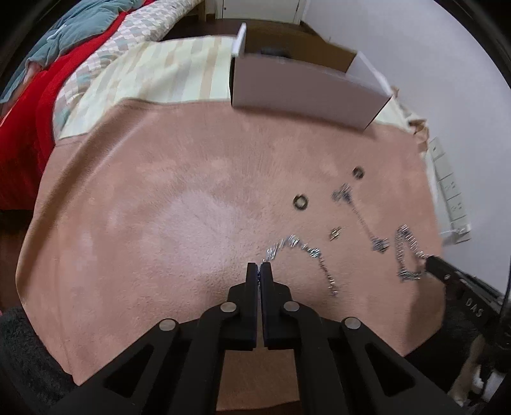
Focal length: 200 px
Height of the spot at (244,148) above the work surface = 0.0 cm
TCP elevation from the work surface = 2.5 cm
